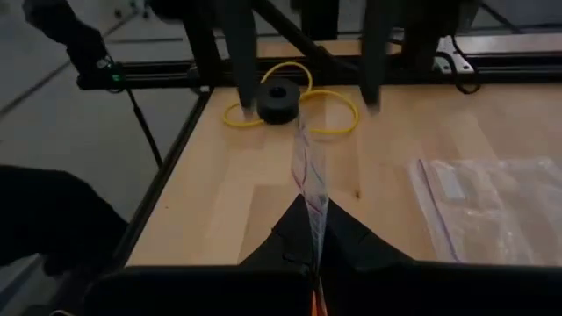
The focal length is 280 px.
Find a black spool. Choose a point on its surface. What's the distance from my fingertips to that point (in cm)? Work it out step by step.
Where the fingertips would meet: pixel (309, 207), depth ≈ 10.9 cm
Black spool: pixel (277, 96), depth ≈ 43.4 cm
Ahead = object depth - fingertip depth = 43.4 - 10.9 = 32.5 cm
Right of the fingertips ≈ -1.6 cm
Down from the fingertips ≈ -11.4 cm
Total distance = √(ahead² + right² + down²) = √(32.5² + (-1.6)² + (-11.4)²) = 34.5 cm
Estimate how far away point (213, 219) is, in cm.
32.6
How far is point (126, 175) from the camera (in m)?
1.425
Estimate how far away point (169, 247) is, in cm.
30.5
